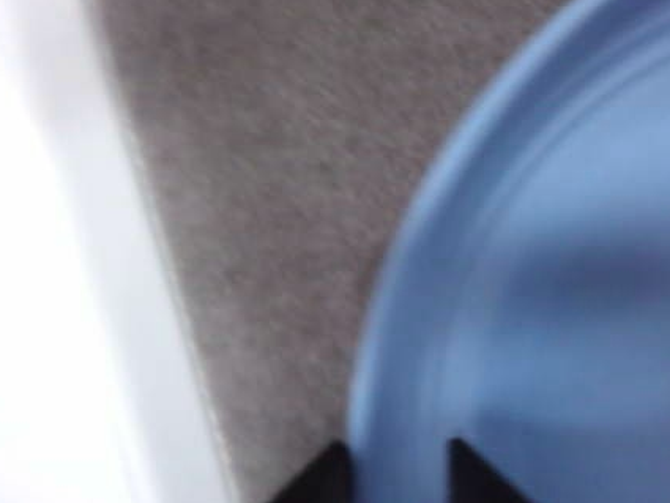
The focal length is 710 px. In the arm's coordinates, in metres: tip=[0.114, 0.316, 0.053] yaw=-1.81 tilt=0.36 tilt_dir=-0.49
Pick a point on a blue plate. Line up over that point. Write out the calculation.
Blue plate: pixel (637, 312)
Spot straight below the gripper: (401, 464)
Gap right in the image ≈ 0.045 m
Gap up in the image ≈ 0.026 m
Image right, in the arm's axes = (cos(yaw), sin(yaw)) = (cos(-1.81), sin(-1.81)) = (-0.237, -0.972)
Image up, in the arm's axes = (-sin(yaw), cos(yaw)) = (0.972, -0.237)
Move = gap right · image right + gap up · image up = 0.045 · (-0.237, -0.972) + 0.026 · (0.972, -0.237) = (0.015, -0.050) m
New position = tip + move = (0.114, 0.316) + (0.015, -0.050) = (0.129, 0.266) m
Distance to move = √(0.015² + (-0.050)²) = 0.052 m
Lined up before the move (within 0.02 m)? 0.052 ≥ 0.02, so no
